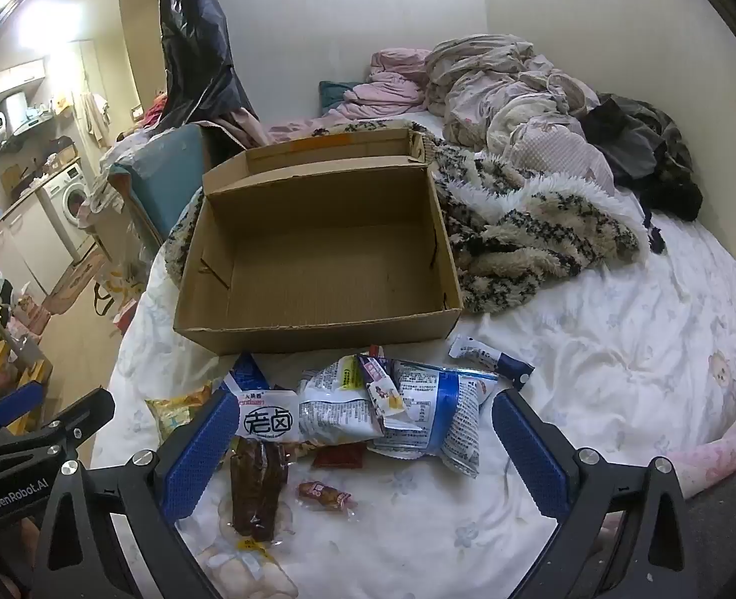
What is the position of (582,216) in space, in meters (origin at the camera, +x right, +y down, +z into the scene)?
(0.311, -0.121, 0.354)

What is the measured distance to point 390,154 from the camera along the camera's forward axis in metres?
0.475

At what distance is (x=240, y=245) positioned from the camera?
0.423 metres

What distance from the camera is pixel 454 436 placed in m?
0.218

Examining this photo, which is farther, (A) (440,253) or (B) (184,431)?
(A) (440,253)

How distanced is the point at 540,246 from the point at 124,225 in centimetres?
102.6

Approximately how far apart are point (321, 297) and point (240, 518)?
0.264m

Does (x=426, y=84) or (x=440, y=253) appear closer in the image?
(x=440, y=253)

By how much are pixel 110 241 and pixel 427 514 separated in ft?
3.718

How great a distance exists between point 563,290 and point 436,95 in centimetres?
130.0

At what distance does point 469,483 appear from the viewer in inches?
8.42

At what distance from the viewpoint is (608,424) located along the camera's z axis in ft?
0.695

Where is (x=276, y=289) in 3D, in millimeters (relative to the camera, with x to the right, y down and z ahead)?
(-118, -13, 385)

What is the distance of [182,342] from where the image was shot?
361 millimetres

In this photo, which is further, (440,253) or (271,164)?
(271,164)

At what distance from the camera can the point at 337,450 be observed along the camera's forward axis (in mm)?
244

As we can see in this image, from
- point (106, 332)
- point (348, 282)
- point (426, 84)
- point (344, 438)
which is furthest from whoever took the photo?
point (426, 84)

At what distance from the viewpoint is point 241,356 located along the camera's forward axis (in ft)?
1.037

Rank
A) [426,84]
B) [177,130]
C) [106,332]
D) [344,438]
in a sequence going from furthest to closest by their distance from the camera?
[426,84] → [106,332] → [177,130] → [344,438]

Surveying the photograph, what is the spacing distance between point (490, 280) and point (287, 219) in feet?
0.891

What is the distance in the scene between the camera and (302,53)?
1.247 metres

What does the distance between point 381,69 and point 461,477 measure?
172.1cm

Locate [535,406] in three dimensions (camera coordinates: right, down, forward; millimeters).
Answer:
(155, 98, 243)
